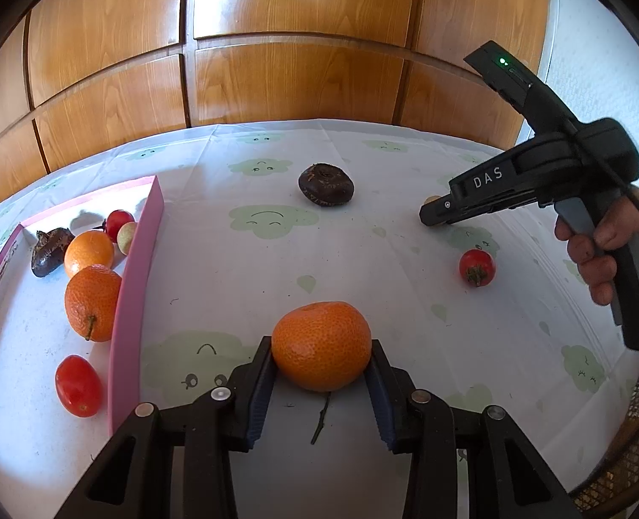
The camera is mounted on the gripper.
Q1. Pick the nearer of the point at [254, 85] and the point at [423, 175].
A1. point at [423, 175]

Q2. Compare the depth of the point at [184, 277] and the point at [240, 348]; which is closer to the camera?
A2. point at [240, 348]

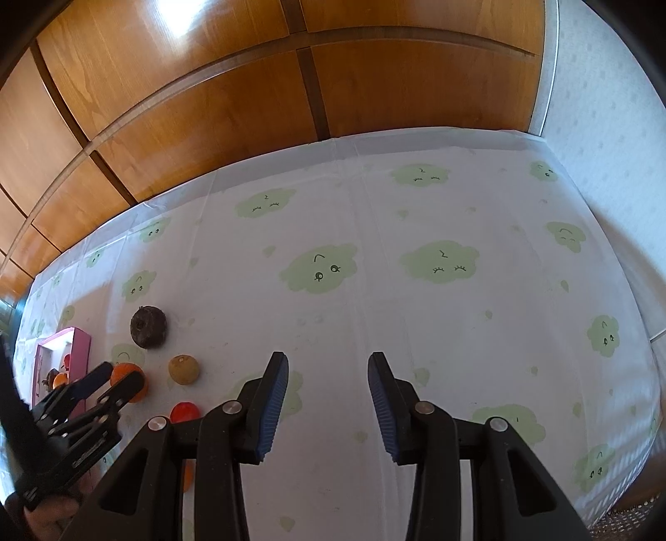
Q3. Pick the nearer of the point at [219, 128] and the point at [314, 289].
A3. point at [314, 289]

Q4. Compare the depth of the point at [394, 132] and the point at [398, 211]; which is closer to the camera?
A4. point at [398, 211]

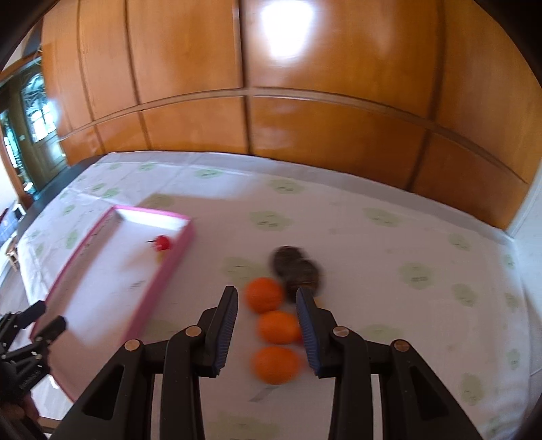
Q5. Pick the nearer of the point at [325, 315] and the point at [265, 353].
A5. point at [325, 315]

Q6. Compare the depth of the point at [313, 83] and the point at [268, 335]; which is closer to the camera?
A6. point at [268, 335]

